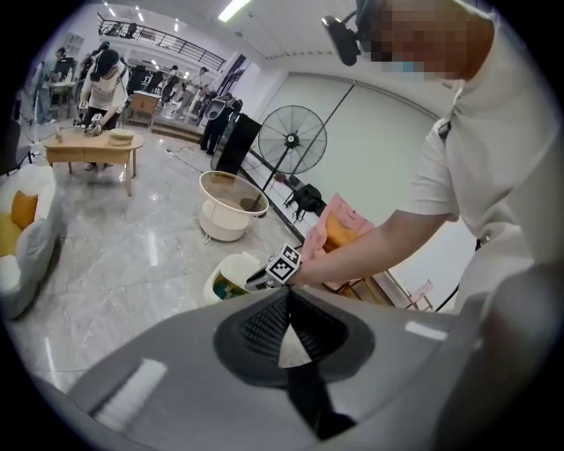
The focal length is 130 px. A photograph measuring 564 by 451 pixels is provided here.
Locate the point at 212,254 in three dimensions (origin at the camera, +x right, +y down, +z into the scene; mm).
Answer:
(-577, 245, 985)

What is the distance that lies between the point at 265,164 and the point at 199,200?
1548 mm

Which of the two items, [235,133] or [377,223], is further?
[235,133]

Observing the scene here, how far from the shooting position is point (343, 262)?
322 mm

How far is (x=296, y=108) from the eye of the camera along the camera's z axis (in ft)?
3.84

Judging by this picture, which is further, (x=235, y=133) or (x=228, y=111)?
(x=228, y=111)

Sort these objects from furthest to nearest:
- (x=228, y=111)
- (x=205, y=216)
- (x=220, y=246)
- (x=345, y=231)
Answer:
(x=228, y=111) > (x=345, y=231) > (x=220, y=246) > (x=205, y=216)

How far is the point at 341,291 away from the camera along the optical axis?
1.27 m

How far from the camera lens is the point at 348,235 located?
3.975 ft

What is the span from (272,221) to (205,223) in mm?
1046

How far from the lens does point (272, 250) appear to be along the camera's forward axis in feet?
4.72

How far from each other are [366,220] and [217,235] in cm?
161.2

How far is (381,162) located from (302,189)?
3.763ft

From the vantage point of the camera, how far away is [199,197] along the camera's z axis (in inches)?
54.55

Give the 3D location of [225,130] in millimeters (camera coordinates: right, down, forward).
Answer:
(-991, -1567, 1855)

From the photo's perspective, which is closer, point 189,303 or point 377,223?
point 189,303

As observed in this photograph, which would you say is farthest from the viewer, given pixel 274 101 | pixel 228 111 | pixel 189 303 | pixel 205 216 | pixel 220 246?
pixel 274 101

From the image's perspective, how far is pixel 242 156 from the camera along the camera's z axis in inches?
80.86

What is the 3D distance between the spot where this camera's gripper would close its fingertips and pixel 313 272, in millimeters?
266

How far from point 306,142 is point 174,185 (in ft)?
5.25

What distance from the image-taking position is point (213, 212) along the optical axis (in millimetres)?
840

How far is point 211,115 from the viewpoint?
1.95 metres

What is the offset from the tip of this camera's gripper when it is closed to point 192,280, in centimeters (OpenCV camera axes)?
(-61.5, 32.3, 63.0)

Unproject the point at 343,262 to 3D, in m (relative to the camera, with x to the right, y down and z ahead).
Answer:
(0.153, 0.099, 0.322)

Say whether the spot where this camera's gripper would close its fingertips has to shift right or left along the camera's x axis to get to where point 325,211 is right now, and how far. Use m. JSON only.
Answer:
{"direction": "right", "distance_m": 0.411}

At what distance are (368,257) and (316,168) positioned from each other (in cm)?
196.3

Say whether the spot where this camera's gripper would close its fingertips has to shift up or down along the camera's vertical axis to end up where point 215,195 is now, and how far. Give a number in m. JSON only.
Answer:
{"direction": "up", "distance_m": 0.329}
